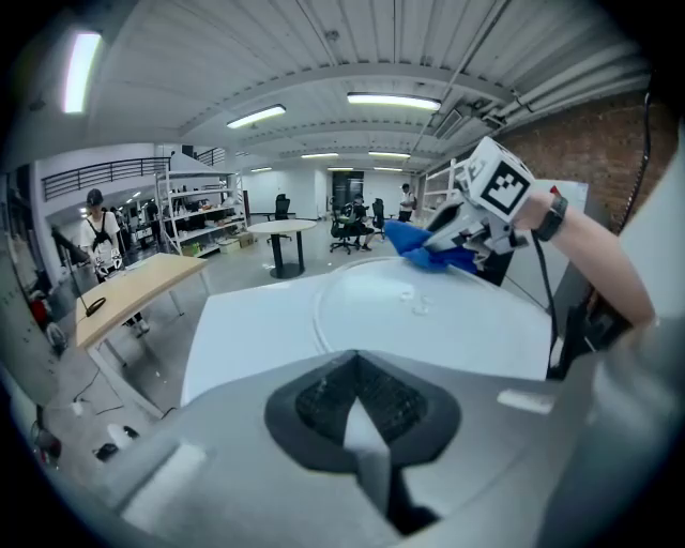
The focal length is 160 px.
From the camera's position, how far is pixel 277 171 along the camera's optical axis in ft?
16.766

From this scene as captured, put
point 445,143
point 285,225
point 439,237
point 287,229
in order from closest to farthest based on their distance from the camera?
point 439,237, point 287,229, point 285,225, point 445,143

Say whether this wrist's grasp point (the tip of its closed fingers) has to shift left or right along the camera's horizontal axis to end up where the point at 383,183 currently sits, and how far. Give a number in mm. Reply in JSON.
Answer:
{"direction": "right", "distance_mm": 1186}

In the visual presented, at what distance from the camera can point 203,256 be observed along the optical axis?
9.479 ft

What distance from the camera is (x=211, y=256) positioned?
2.895m

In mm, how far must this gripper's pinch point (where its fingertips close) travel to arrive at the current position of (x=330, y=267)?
2655

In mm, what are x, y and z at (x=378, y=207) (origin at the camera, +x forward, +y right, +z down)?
(4085, 801, -1727)

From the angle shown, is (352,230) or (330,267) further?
(352,230)

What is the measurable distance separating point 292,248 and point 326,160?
3625mm

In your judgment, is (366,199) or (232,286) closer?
(232,286)

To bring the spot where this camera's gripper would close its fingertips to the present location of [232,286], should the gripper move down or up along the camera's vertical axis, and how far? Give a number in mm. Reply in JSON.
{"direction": "down", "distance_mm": 160}

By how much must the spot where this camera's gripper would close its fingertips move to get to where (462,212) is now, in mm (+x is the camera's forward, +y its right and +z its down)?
(93, 163, -142)

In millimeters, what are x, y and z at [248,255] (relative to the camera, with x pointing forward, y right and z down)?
(3085, -2121, -344)

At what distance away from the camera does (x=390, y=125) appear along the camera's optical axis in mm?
2650

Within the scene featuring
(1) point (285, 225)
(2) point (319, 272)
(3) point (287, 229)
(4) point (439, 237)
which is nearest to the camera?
(4) point (439, 237)

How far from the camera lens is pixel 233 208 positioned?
361.0 centimetres

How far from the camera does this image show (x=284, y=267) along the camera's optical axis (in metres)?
2.561

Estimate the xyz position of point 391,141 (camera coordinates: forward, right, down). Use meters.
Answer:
(3.709, 1.201, -3.655)

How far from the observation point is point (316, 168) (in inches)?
195.17

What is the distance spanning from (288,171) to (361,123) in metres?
3.424

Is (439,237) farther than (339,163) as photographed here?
No

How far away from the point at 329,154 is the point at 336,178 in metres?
0.884

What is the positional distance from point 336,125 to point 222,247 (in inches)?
149.15

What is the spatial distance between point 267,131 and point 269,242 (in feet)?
9.421

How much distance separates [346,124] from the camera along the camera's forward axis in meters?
2.795

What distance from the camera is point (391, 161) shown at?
15.337 ft

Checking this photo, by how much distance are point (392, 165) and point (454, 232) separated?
231.61 inches
